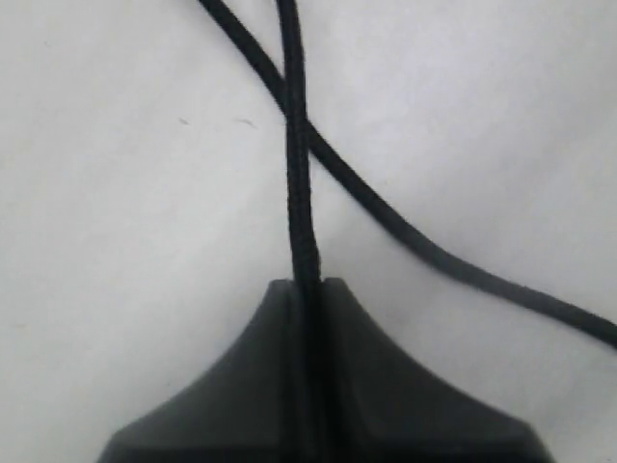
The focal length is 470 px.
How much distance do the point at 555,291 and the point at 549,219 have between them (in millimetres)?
23

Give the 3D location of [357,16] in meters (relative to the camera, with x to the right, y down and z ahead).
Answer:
(0.016, -0.063, 0.155)

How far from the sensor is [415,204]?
0.505 ft

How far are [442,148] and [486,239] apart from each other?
3.2cm

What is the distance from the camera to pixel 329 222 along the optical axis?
15.6cm

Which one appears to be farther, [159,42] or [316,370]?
[159,42]

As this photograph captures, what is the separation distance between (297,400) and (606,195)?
12.9 cm

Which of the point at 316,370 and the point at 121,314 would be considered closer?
the point at 316,370

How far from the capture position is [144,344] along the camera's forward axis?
0.16m

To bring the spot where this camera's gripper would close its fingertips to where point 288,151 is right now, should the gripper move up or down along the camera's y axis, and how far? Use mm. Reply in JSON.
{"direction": "up", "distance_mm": 51}

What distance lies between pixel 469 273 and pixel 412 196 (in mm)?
30

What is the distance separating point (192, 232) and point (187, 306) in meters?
0.03

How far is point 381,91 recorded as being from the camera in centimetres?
15.5

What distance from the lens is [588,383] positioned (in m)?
0.15

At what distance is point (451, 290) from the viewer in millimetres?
153

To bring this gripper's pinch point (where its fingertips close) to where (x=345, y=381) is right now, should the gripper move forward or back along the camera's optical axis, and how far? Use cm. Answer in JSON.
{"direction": "back", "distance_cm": 4.8}

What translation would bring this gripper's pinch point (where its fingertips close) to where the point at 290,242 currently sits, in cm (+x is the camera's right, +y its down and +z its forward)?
(-0.7, -2.1, 3.7)

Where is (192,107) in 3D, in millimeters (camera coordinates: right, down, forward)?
(-39, -35, 161)

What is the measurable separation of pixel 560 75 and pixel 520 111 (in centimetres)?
1.6

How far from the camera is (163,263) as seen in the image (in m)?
0.16

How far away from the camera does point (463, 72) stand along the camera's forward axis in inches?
6.01

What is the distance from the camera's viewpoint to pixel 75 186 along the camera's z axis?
0.17 metres

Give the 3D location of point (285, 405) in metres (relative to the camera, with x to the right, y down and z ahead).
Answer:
(-0.003, 0.026, 0.063)

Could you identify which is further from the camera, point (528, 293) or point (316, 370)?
point (528, 293)

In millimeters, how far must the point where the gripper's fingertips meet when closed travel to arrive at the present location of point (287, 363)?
43
